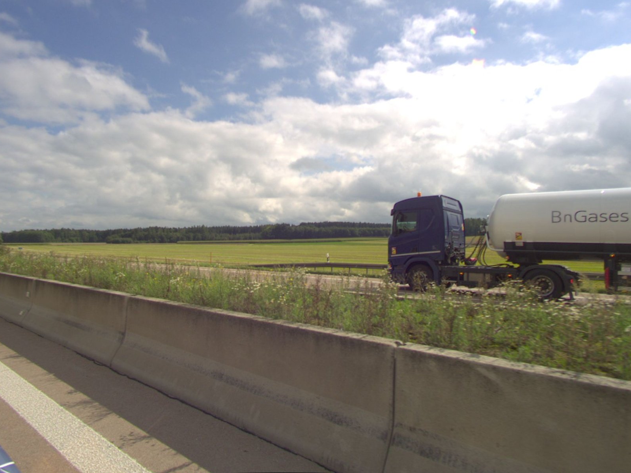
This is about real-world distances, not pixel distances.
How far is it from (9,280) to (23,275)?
47 centimetres

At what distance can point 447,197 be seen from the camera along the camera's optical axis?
14.1m

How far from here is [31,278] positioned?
695 cm

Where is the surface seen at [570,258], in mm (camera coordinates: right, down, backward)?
(7481, 643, -12216)

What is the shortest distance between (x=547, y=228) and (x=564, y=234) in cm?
75

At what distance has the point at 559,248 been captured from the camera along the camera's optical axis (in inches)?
549

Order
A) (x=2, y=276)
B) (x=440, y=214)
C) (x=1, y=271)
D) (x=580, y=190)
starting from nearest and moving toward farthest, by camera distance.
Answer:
1. (x=2, y=276)
2. (x=1, y=271)
3. (x=580, y=190)
4. (x=440, y=214)

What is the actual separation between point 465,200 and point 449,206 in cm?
58

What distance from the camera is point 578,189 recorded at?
40.7 feet

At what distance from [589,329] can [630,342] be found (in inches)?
7.2

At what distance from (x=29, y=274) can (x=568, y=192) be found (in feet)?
47.3

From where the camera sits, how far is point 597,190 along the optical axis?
12086 mm

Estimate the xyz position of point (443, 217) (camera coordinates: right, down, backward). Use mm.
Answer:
(4413, -625, -14040)

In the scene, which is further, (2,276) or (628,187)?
(628,187)

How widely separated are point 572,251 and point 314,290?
785 cm

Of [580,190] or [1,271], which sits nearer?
[1,271]

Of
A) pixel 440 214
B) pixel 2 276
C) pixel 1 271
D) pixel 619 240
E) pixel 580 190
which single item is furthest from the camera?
pixel 440 214

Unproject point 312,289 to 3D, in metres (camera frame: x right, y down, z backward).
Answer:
(-0.13, 1.92, -14.76)

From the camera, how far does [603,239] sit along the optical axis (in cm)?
1170

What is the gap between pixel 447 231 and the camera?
1410 cm

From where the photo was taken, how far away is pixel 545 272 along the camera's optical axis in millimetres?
12294

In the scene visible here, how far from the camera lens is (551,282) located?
12158mm

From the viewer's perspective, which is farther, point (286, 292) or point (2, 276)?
point (286, 292)
